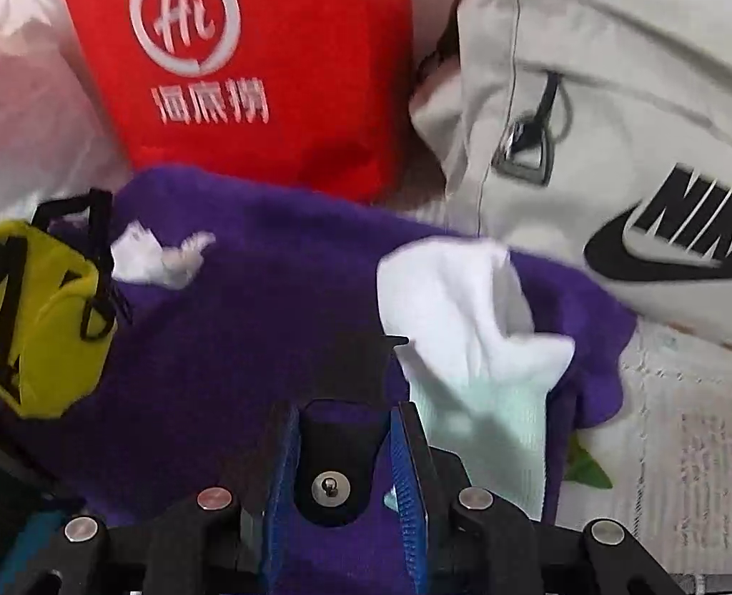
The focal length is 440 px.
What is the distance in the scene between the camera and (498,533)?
68 mm

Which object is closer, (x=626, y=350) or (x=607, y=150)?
(x=607, y=150)

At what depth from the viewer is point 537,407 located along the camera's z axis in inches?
5.70

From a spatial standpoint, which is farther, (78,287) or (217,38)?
(217,38)

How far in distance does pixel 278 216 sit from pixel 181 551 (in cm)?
24.1

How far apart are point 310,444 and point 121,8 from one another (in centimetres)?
29.0

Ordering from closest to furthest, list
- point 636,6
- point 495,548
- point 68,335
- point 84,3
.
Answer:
point 495,548, point 68,335, point 636,6, point 84,3

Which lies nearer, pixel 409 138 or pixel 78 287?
pixel 78 287

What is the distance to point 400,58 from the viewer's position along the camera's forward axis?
262 millimetres

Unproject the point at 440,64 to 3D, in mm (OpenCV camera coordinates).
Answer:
(53, -159, 269)

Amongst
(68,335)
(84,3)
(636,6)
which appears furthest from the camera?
(84,3)

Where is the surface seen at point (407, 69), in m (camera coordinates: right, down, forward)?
(0.031, -0.161, 0.280)

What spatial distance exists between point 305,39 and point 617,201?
18.8 cm

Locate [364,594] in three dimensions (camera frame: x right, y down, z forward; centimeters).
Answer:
(0.1, 12.2, 15.1)

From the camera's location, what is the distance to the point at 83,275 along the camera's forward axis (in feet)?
0.518

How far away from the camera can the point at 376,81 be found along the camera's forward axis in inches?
9.23

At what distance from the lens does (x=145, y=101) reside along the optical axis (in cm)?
27.1

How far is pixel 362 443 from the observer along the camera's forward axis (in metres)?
0.116

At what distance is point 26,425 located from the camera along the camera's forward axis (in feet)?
0.558

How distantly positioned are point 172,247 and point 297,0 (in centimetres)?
18.5

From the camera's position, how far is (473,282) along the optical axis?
16.4 cm

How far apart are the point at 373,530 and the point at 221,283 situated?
17.4 centimetres

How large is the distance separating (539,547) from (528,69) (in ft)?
0.732
